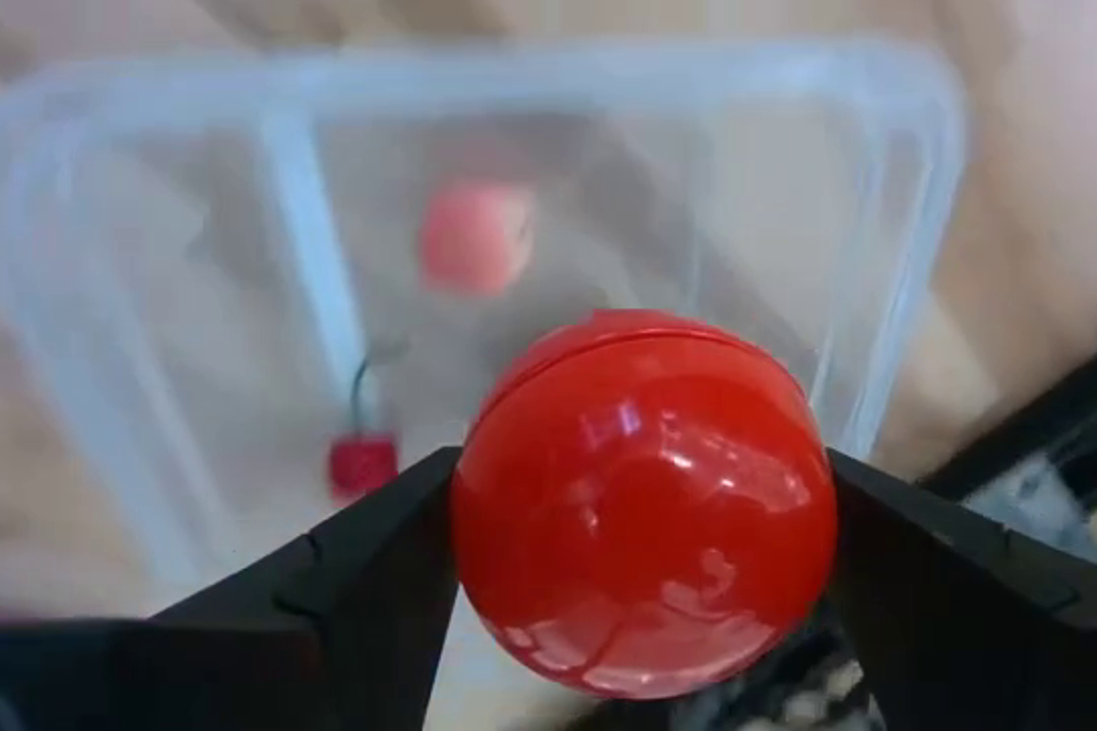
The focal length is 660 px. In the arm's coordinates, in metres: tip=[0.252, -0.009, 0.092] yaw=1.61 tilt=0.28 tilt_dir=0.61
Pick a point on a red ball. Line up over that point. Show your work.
Red ball: at (640, 498)
Where the gripper would land: (656, 479)
Error right in the image ≈ -0.008 m
Error up in the image ≈ 0.019 m, after correcting for the viewing angle (in raw pixels, the point is below the landing spot)
Image right, in the arm's axes = (cos(yaw), sin(yaw)) = (cos(1.61), sin(1.61)) = (-0.039, 0.999)
Image up, in the arm's axes = (-sin(yaw), cos(yaw)) = (-0.999, -0.039)
Move = error right · image right + error up · image up = -0.008 · (-0.039, 0.999) + 0.019 · (-0.999, -0.039) = (-0.019, -0.009) m
Goal = tip + move = (0.252, -0.009) + (-0.019, -0.009) = (0.233, -0.018) m
Length of the move = √((-0.019)² + (-0.009)²) = 0.021 m
Already lined up (within 0.02 m)? 0.021 ≥ 0.02, so no
